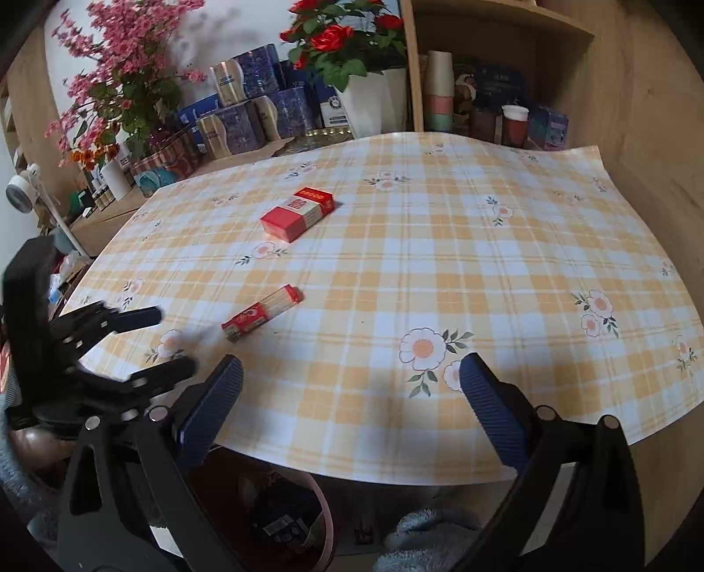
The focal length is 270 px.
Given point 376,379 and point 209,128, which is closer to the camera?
point 376,379

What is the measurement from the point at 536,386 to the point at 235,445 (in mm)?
244

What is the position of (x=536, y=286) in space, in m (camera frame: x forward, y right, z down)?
(0.230, 0.186, 0.004)

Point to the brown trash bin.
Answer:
(282, 524)

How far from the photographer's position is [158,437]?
54 mm

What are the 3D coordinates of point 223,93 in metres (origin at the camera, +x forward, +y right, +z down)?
(0.621, -0.401, -0.585)

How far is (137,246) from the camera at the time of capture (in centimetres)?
41.8

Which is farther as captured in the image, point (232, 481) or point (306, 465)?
point (232, 481)

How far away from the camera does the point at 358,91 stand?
45.4cm

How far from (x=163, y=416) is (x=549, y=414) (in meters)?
0.12

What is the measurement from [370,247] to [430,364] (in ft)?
0.49

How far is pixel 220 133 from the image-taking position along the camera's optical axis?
70.0 cm

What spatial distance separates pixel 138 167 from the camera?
625mm

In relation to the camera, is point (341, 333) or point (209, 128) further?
point (209, 128)

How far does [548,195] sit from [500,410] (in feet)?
1.36

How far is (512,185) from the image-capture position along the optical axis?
0.36 m

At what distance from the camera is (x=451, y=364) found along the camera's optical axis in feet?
0.65

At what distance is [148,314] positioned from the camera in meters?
0.20
